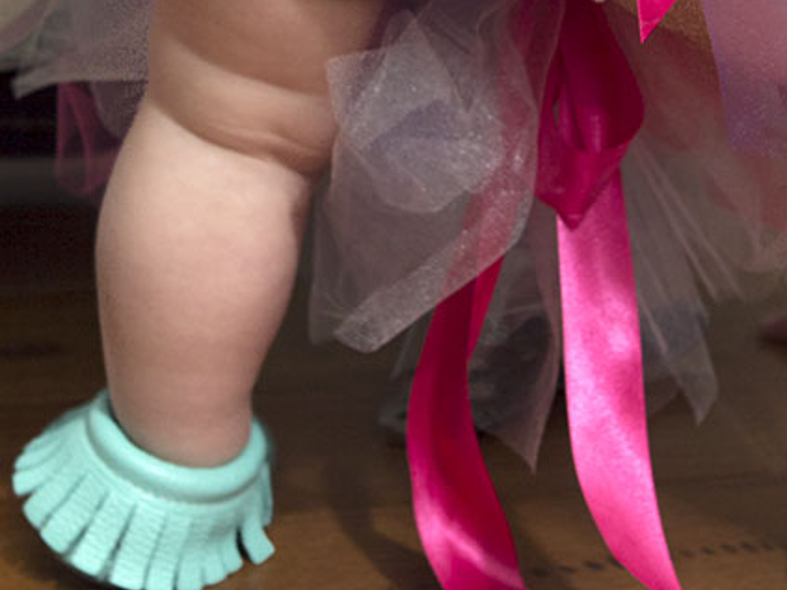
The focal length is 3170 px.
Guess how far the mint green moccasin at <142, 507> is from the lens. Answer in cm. 99.7
